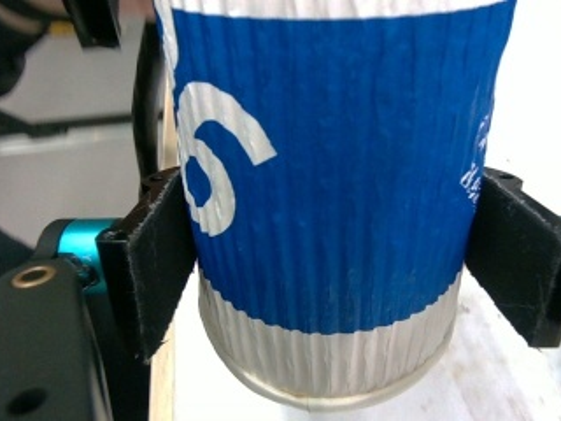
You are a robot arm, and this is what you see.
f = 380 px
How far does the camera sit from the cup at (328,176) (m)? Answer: 0.065 m.
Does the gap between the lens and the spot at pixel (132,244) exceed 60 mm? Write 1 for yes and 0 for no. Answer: 1
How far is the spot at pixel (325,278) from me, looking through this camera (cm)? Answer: 7.5 cm.
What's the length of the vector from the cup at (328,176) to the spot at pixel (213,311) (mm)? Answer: 49 mm.
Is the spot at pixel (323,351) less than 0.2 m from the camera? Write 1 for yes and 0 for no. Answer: 1
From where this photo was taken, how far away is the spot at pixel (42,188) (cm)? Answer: 129.4 cm.
